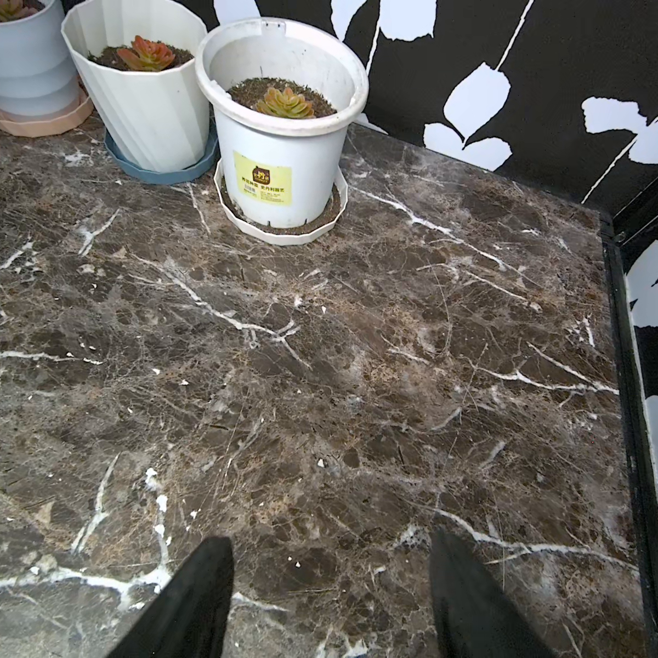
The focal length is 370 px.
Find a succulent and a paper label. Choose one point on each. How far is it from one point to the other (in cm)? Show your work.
Succulent: at (285, 103), depth ≈ 38.0 cm
Paper label: at (264, 181), depth ≈ 39.2 cm
Offset in the image plane ≈ 7.4 cm
Depth offset = 39.2 - 38.0 = 1.2 cm
Straight-line distance = √(offset in the image plane² + depth offset²) = √(7.4² + 1.2²) = 7.5 cm
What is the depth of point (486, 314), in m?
0.456
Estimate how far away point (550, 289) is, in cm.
49.1
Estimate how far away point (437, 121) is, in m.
0.572
